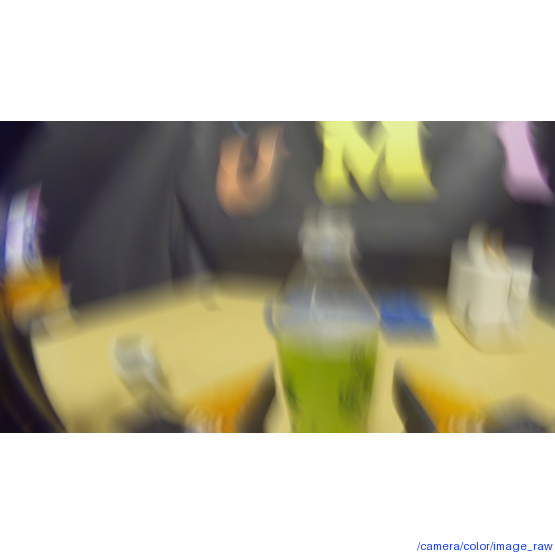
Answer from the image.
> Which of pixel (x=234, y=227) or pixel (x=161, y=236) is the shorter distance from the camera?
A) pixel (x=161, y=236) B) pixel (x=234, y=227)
B
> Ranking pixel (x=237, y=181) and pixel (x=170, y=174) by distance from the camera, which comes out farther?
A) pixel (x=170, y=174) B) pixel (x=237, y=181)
A
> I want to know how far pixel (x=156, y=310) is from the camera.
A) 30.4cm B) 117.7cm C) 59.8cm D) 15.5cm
C
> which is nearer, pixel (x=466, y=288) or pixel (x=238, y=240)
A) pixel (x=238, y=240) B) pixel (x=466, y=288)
B
